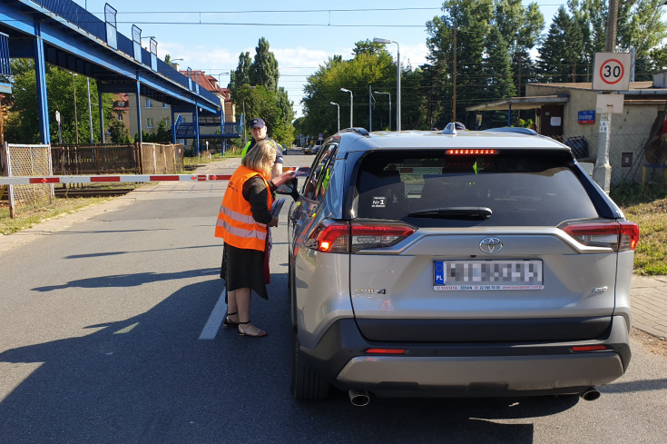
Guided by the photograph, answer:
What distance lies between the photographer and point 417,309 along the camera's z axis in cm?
297

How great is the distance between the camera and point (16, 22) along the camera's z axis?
1869cm

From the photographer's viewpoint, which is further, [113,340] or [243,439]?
[113,340]

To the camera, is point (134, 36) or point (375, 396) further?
point (134, 36)

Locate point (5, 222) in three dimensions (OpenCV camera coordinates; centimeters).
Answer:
(-728, 2, 1341)

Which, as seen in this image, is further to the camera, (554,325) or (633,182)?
(633,182)

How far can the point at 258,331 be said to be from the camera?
5.28m

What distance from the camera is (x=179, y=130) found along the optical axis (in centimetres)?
6500

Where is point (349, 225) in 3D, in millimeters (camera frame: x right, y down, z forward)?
(82, 18, 3031)

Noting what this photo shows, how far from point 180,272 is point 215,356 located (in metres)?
3.43

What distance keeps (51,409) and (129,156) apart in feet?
82.2

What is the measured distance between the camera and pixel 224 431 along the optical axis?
3.51 metres

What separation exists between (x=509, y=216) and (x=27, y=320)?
487cm

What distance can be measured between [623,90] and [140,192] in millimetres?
18005

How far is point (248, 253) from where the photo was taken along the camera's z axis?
5059mm

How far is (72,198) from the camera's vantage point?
20.2 meters

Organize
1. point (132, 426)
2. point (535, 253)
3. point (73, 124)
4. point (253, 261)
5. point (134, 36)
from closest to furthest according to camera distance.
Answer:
point (535, 253), point (132, 426), point (253, 261), point (134, 36), point (73, 124)

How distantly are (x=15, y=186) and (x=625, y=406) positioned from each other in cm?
1559

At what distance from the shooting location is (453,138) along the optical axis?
3.49m

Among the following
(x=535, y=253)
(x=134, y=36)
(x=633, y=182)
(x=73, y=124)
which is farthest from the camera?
(x=73, y=124)

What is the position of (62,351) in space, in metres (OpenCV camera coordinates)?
(-2.22, 1.06, 4.95)

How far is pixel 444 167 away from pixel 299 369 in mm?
1474

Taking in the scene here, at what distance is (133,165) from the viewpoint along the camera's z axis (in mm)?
27312
